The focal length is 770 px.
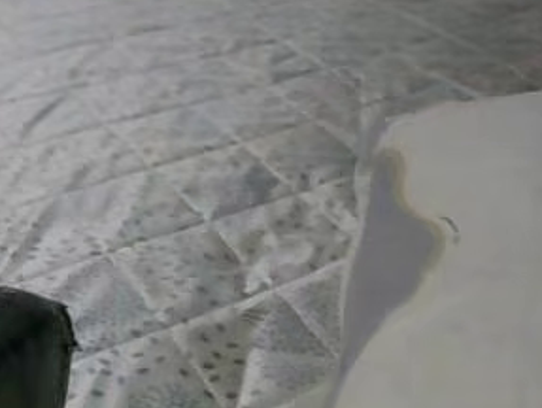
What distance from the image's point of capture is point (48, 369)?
9.0cm

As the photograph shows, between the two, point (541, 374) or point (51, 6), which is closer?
point (541, 374)

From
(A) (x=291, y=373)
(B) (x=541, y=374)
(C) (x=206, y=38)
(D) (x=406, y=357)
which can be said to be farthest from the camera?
(C) (x=206, y=38)

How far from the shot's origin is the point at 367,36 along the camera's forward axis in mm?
975

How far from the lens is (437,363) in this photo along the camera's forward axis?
0.354 metres

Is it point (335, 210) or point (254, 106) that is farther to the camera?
point (254, 106)

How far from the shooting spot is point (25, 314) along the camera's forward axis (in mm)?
85

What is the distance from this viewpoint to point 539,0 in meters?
1.079

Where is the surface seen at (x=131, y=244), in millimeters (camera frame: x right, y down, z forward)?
(-115, 34, 632)

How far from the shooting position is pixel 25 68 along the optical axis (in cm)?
87.7

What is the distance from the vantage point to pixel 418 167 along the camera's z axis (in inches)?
20.49

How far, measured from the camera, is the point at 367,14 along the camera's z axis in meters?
1.028

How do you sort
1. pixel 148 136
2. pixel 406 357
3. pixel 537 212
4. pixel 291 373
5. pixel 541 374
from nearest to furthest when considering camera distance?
1. pixel 541 374
2. pixel 406 357
3. pixel 537 212
4. pixel 291 373
5. pixel 148 136

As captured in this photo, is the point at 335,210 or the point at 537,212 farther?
the point at 335,210

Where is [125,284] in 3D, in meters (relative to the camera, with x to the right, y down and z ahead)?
(-0.112, 0.063, 0.593)

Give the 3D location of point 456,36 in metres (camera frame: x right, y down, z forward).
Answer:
(0.231, -0.206, 0.981)

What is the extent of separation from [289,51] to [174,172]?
0.940 ft

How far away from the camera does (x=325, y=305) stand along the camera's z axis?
0.587 m

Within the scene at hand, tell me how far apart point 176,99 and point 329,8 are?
312mm

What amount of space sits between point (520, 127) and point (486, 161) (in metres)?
0.048

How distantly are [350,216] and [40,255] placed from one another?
26.4 centimetres

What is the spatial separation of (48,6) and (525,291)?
0.828 metres

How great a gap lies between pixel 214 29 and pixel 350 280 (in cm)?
54.7
